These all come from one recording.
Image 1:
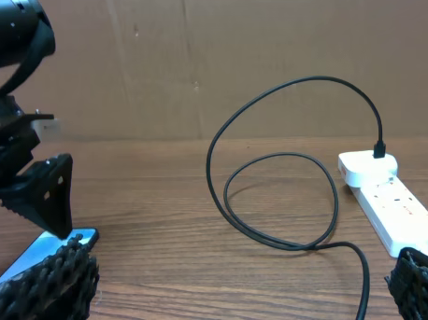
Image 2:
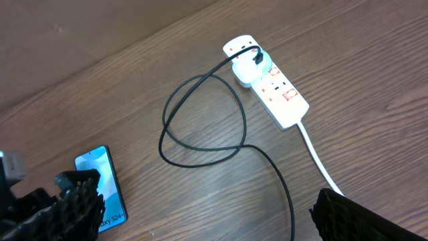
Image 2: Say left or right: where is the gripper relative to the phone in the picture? right
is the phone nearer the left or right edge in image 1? left
